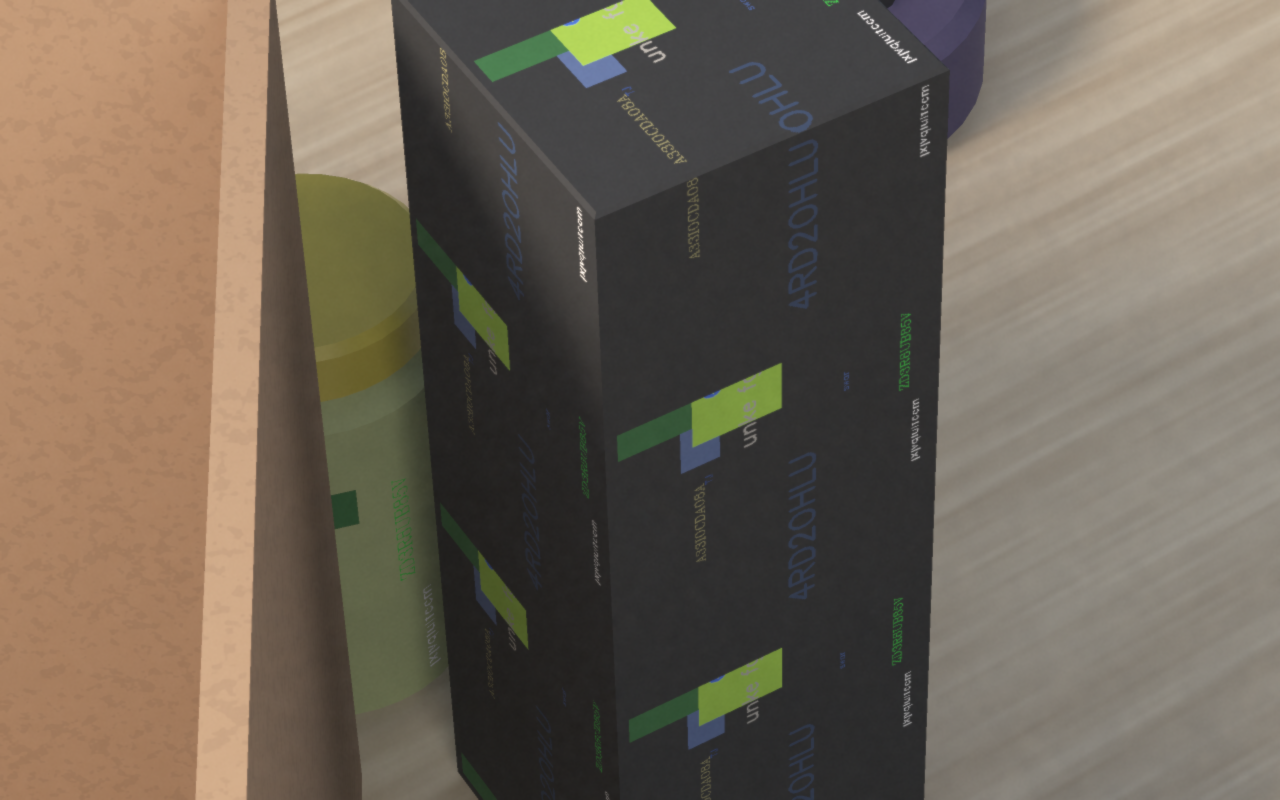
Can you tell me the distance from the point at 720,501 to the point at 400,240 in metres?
0.116

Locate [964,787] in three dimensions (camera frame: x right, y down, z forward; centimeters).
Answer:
(6.8, 8.1, 87.8)

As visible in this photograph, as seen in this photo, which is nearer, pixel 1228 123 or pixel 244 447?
pixel 244 447

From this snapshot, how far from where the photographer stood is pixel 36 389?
789 millimetres

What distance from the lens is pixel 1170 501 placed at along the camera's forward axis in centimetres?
93.4

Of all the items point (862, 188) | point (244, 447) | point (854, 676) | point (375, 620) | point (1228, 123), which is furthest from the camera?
point (1228, 123)

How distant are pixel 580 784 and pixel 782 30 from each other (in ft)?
0.554

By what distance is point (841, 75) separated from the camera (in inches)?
28.08

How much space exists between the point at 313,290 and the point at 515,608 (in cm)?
7.7

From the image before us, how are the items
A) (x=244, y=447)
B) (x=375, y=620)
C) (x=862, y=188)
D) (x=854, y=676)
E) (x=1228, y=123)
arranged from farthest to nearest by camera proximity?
(x=1228, y=123) → (x=375, y=620) → (x=854, y=676) → (x=862, y=188) → (x=244, y=447)

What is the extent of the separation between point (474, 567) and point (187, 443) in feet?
0.203

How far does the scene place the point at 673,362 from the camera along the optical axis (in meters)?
0.724

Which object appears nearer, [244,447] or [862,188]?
[244,447]

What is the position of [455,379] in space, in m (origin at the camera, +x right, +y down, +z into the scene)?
(-0.034, -0.004, 0.785)

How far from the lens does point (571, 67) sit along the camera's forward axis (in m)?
0.717

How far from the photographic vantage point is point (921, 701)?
0.829 meters

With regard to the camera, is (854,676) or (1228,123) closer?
(854,676)

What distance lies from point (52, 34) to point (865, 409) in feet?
0.525

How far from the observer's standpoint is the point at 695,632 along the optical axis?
0.775 metres

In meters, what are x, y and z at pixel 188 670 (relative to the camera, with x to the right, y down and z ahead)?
(-0.091, 0.054, 0.847)

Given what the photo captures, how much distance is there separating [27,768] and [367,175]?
0.209 metres

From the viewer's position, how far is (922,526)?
79.3 cm

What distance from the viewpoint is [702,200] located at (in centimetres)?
70.2
